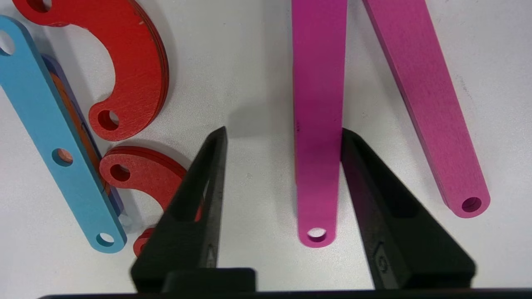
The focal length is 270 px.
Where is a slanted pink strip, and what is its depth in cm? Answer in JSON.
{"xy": [318, 124], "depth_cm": 10.8}
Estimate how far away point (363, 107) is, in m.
0.121
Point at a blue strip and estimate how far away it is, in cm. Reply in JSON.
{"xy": [54, 137], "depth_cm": 12.1}
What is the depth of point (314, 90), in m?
0.102
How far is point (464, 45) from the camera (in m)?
0.109
